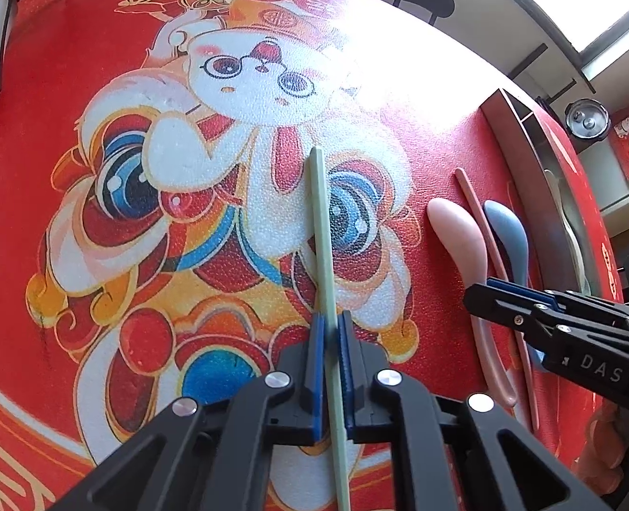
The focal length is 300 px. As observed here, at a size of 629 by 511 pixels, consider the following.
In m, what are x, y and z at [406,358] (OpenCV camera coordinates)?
(0.047, 0.054, 0.142)

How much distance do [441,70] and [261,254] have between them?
329 mm

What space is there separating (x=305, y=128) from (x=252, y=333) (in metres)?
0.12

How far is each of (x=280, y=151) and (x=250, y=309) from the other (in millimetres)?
88

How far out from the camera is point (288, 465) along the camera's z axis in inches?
4.12

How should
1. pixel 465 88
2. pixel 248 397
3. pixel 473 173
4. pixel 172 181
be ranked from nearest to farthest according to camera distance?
pixel 248 397 < pixel 172 181 < pixel 473 173 < pixel 465 88

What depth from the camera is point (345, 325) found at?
110 millimetres

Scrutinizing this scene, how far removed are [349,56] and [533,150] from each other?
0.20 m

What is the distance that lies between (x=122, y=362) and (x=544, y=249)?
12.58 inches

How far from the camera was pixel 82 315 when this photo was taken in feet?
0.31

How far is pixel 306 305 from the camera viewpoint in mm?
133

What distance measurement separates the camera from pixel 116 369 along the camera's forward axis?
3.70 inches

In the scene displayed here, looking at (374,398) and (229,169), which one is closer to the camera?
(374,398)

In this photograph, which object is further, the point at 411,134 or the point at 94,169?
the point at 411,134

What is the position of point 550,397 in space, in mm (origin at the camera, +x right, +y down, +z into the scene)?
(209, 129, 177)

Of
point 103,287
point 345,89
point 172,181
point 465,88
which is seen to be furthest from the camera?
point 465,88

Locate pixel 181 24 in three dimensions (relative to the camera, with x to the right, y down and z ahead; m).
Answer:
(-0.112, -0.188, 0.167)

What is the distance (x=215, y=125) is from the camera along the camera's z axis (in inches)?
5.81

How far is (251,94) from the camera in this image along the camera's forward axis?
0.538 feet

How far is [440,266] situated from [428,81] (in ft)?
0.71

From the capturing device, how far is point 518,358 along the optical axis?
0.17 meters

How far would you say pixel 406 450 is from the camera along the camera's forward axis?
0.175 feet
